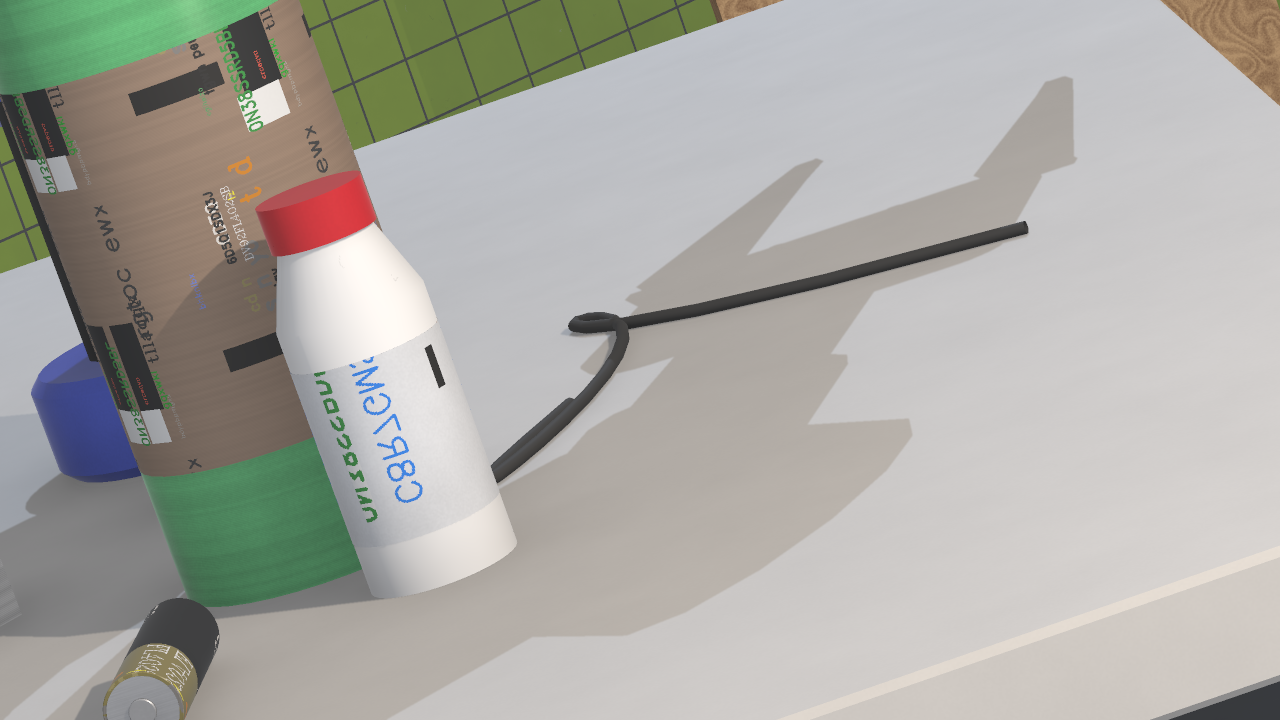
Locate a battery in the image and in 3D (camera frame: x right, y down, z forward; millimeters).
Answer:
(164, 663), at (-123, 78, 1360)

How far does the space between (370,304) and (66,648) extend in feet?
0.537

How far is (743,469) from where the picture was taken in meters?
1.431

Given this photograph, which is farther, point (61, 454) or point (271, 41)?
point (61, 454)

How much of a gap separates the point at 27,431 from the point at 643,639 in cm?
59.5

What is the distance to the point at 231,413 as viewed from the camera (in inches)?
57.46

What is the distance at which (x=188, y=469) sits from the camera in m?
1.471

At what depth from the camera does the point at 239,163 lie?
1.448m

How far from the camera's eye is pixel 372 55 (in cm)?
448.2

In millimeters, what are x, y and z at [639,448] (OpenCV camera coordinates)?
(0, 25, 1498)

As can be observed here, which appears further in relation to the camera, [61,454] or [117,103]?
[61,454]

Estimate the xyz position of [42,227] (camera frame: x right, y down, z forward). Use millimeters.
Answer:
(-195, -43, 1720)

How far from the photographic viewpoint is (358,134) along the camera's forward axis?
4.473 meters

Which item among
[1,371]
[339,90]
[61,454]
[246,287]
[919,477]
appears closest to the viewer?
[919,477]

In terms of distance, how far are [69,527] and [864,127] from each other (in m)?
0.356

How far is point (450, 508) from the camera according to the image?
1.416 m

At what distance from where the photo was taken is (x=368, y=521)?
4.657ft

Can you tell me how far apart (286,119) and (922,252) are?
24.2cm
